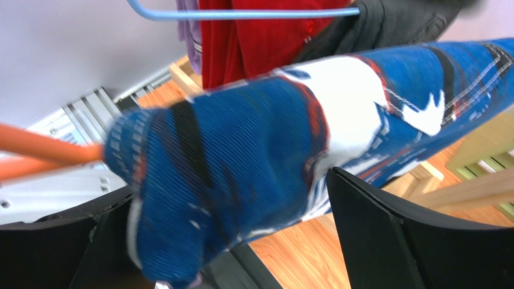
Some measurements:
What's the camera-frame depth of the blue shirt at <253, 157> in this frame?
It's 0.092 meters away.
